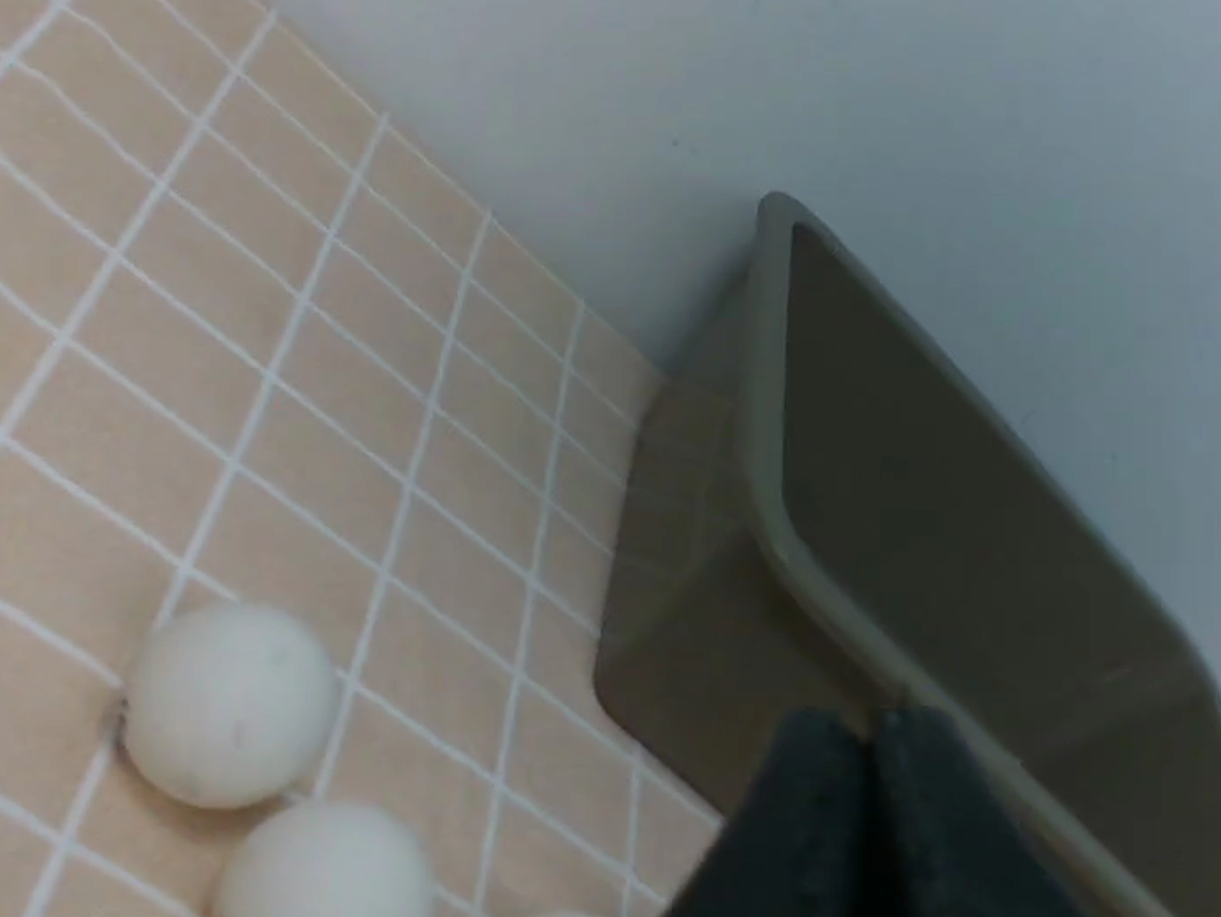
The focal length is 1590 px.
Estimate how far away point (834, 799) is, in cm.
9.9
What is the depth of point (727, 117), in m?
0.563
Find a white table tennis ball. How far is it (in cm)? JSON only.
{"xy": [233, 685], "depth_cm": 30.0}
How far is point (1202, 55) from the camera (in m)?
0.551
